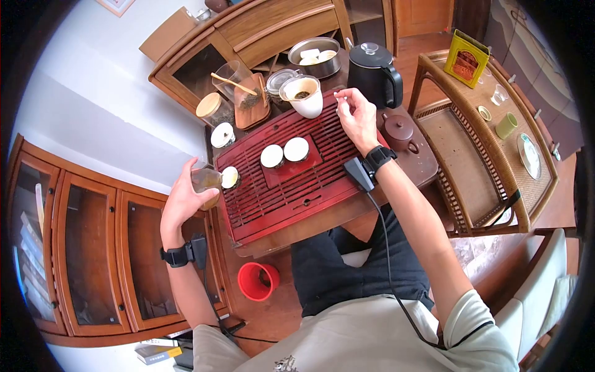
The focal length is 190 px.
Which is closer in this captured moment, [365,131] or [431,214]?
[431,214]

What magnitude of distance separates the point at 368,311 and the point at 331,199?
0.26 m

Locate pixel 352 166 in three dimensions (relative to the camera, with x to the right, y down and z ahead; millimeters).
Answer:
(102, -51, 341)

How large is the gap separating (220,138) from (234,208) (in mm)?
245

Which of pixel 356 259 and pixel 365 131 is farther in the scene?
pixel 356 259

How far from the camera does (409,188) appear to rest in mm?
295

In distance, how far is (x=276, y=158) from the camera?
40.1 centimetres

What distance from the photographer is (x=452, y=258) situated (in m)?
0.21

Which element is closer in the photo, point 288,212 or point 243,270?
point 288,212

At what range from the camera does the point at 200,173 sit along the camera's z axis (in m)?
0.40

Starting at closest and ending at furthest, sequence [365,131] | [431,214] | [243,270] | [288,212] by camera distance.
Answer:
[431,214]
[365,131]
[288,212]
[243,270]

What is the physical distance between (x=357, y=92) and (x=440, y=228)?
28.0 centimetres

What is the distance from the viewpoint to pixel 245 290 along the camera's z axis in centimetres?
92.7

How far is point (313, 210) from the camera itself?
1.298ft

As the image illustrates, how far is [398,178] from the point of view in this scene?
30.3cm

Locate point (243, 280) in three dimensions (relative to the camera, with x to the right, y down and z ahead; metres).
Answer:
(-0.301, 0.481, 0.953)

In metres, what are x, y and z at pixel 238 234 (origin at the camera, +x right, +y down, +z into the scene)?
(-0.144, 0.099, 0.444)

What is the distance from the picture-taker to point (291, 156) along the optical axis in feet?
1.28

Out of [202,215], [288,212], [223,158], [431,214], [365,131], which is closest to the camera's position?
[431,214]

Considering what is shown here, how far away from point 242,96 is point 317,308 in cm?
70.2

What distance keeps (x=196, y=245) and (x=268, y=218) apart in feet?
0.57

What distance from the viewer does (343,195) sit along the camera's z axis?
382 millimetres

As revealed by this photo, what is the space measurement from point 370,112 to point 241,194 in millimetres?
348
